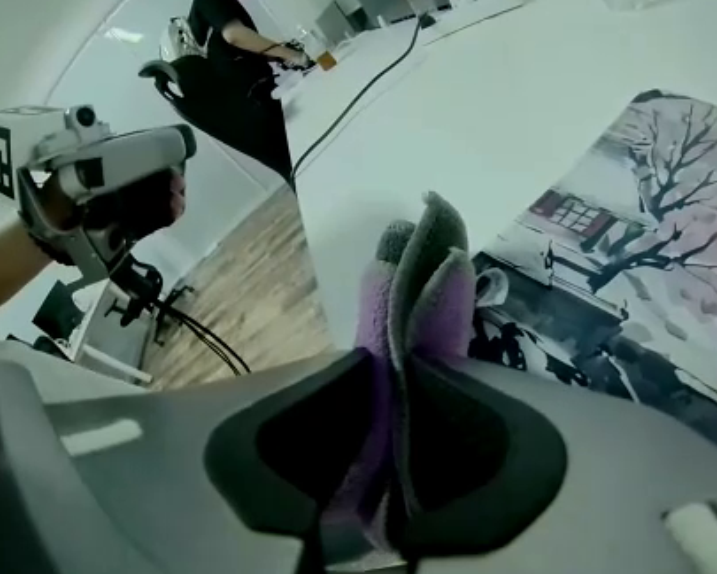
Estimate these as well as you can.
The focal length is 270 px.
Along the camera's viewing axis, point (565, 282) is 106 mm out.
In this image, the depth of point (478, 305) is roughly 131 mm.
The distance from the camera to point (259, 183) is 2657 mm.
